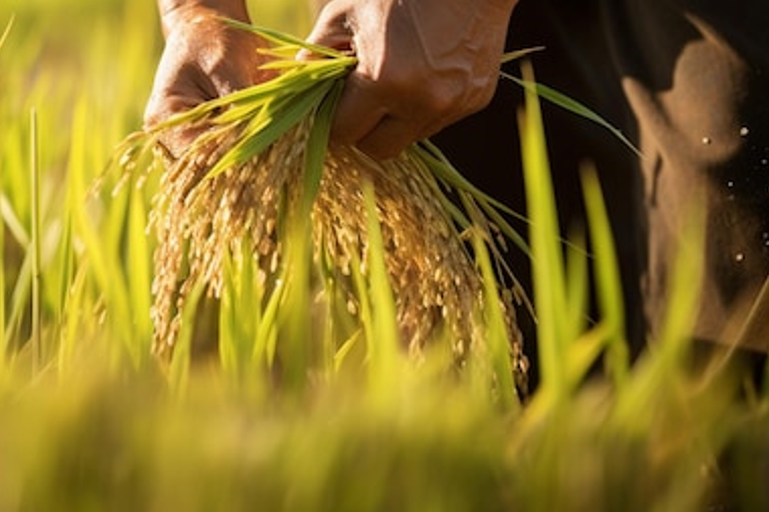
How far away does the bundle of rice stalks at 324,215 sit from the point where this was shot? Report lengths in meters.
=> Maybe 1.421 meters.
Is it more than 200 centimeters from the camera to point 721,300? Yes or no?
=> No
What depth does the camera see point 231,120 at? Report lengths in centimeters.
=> Close to 139.3 centimeters.
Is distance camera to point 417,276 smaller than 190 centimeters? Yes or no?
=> Yes
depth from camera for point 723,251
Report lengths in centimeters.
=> Its depth is about 155.6 centimeters.
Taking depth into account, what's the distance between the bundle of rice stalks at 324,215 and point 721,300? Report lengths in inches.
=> The distance is about 12.4 inches.
